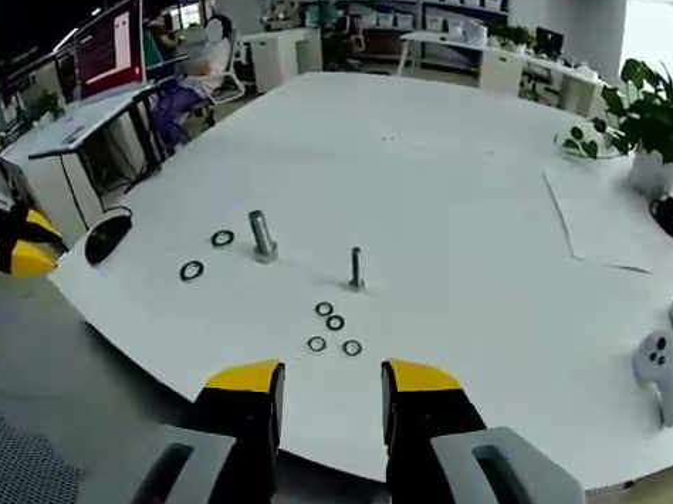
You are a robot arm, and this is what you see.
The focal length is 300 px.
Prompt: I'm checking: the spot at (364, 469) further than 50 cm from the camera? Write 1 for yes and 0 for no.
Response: 0

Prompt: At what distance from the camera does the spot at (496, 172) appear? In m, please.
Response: I'd say 0.499 m.

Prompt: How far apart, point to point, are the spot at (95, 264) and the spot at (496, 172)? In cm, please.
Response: The distance is about 73.3 cm.

